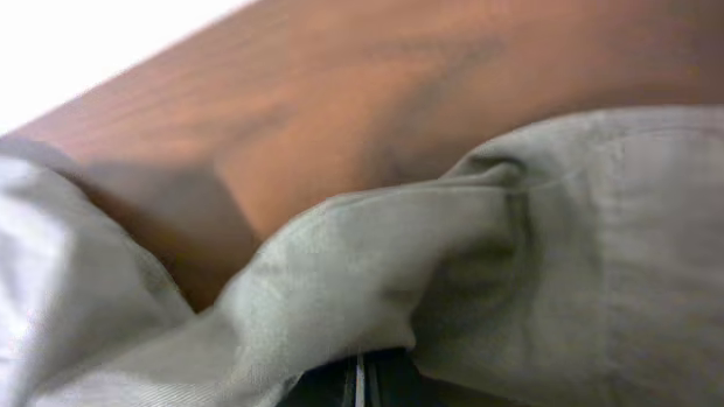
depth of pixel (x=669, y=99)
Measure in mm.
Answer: 84 millimetres
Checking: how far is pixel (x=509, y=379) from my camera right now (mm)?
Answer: 90 millimetres
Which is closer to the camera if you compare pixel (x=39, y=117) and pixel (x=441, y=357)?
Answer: pixel (x=441, y=357)
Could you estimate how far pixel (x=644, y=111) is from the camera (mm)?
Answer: 85 millimetres
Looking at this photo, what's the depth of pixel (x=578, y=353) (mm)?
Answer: 84 millimetres
